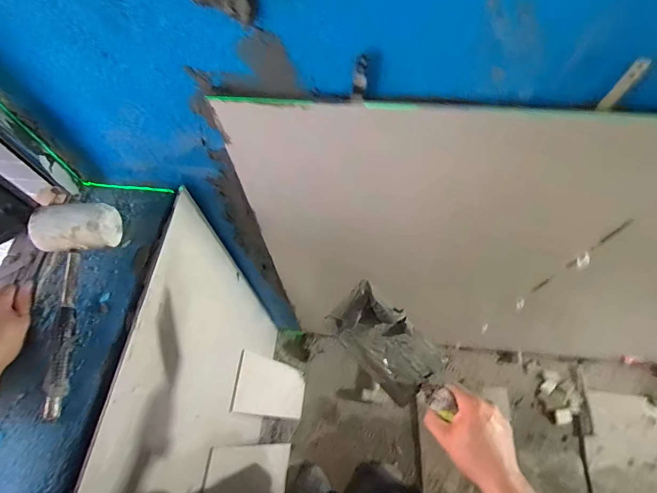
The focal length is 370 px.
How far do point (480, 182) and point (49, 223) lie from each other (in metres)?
0.769

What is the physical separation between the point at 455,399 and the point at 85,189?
2.127 ft

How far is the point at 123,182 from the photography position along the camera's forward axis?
0.619 m

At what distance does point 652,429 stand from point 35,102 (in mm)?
1935

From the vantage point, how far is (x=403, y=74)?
0.401m

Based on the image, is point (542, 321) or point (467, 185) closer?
point (467, 185)

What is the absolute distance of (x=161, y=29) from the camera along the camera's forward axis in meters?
0.373

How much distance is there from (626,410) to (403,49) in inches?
63.45

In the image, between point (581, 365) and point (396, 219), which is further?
point (581, 365)

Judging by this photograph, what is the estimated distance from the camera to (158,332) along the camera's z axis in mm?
580

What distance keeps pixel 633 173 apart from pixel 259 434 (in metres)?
1.270

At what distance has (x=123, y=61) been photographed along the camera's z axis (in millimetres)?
419

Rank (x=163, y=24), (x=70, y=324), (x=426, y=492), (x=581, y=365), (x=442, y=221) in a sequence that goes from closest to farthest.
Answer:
(x=163, y=24), (x=70, y=324), (x=442, y=221), (x=426, y=492), (x=581, y=365)

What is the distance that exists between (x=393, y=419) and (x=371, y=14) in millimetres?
1334

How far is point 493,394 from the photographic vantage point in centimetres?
137.3

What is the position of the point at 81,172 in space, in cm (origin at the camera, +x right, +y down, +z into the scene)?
(-39.8, -12.0, 59.6)

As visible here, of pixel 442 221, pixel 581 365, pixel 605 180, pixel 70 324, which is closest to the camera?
pixel 70 324

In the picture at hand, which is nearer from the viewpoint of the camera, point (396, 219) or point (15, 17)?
point (15, 17)

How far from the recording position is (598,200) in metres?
0.695

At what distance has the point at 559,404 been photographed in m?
1.353

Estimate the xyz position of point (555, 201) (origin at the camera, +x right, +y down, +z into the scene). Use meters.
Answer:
(0.452, -0.090, 0.738)

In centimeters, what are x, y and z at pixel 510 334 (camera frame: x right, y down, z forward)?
(74.9, 36.1, 152.3)

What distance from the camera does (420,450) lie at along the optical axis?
1.300 metres
